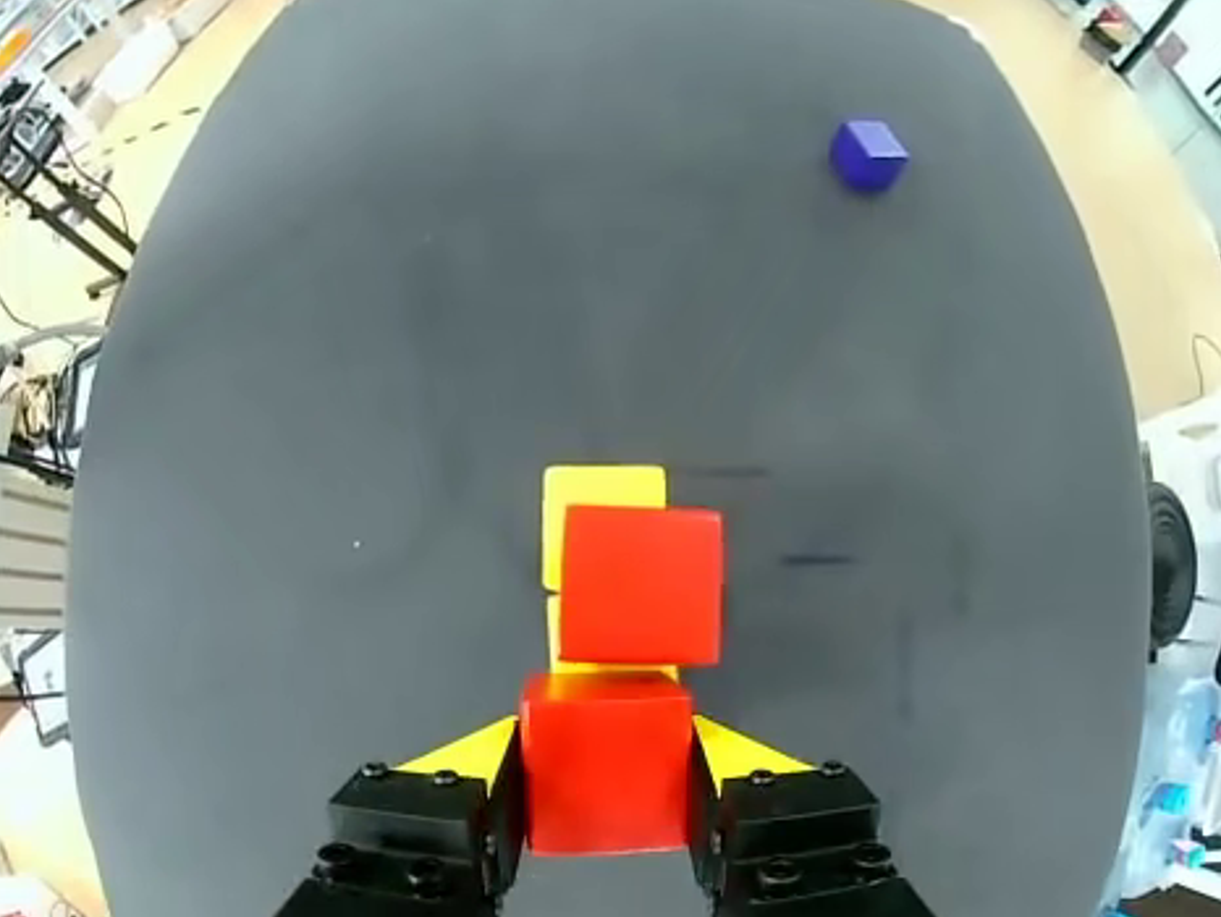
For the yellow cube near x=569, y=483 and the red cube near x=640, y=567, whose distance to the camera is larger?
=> the yellow cube
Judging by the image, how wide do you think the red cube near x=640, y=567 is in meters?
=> approximately 0.03m
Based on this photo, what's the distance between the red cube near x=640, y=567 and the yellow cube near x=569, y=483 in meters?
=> approximately 0.04m
